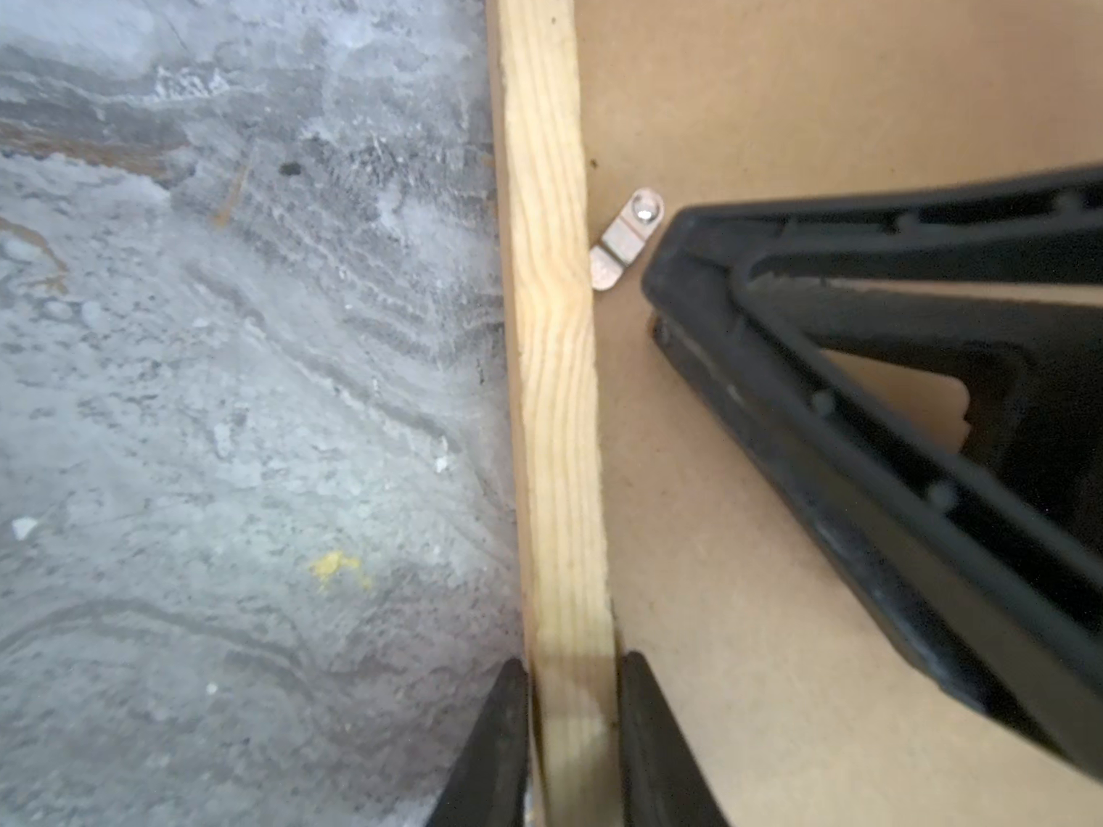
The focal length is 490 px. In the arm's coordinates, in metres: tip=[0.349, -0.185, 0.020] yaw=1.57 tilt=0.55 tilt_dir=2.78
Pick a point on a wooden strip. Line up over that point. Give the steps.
Wooden strip: pixel (578, 725)
Going straight down, the gripper lands at: (568, 685)
Offset right in the image ≈ -0.001 m
Offset up in the image ≈ -0.001 m
Image right, in the arm's axes = (cos(yaw), sin(yaw)) = (cos(1.57), sin(1.57)) = (0.001, 1.000)
Image up, in the arm's axes = (-sin(yaw), cos(yaw)) = (-1.000, 0.001)
Move = offset right * image right + offset up * image up = -0.001 * (0.001, 1.000) + (-0.001) * (-1.000, 0.001) = (0.001, -0.001) m
New position = tip + move = (0.349, -0.185) + (0.001, -0.001) = (0.350, -0.186) m
Distance to move = sqrt(0.001^2 + (-0.001)^2) = 0.001 m
Lined up already (within 0.02 m)? 0.001 < 0.02, so yes
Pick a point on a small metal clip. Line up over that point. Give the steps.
Small metal clip: pixel (621, 241)
Going straight down, the gripper lands at: (568, 685)
Offset right in the image ≈ 0.012 m
Offset up in the image ≈ 0.082 m
Image right, in the arm's axes = (cos(yaw), sin(yaw)) = (cos(1.57), sin(1.57)) = (0.001, 1.000)
Image up, in the arm's axes = (-sin(yaw), cos(yaw)) = (-1.000, 0.001)
Move = offset right * image right + offset up * image up = 0.012 * (0.001, 1.000) + 0.082 * (-1.000, 0.001) = (-0.082, 0.012) m
New position = tip + move = (0.349, -0.185) + (-0.082, 0.012) = (0.267, -0.173) m
Distance to move = sqrt((-0.082)^2 + 0.012^2) = 0.083 m
Lined up already (within 0.02 m)? 0.083 >= 0.02, so no
